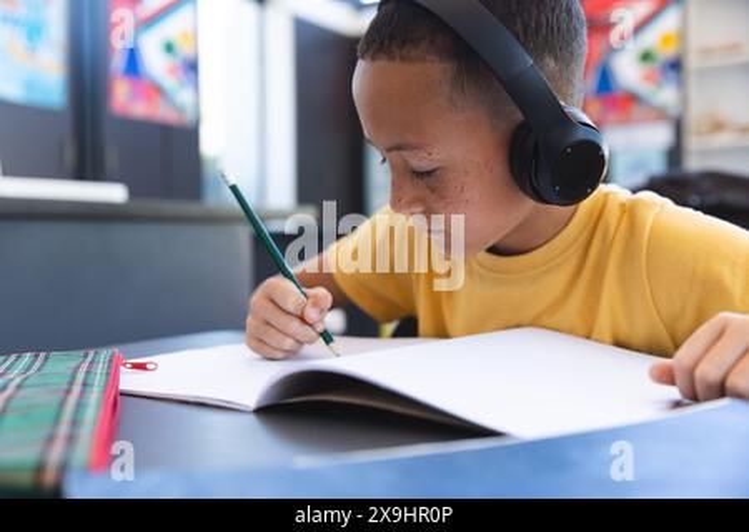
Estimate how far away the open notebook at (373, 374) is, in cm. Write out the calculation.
Edges: (119, 388), (676, 391)
Real size ≈ 30.4 cm
Size in pixels = sqrt((676 - 119)^2 + (391 - 388)^2) = 557 px
Focal length ≈ 750 px
Depth = focal length * real size / size in pixels = 750 * 30.4 / 557 = 40.9 cm
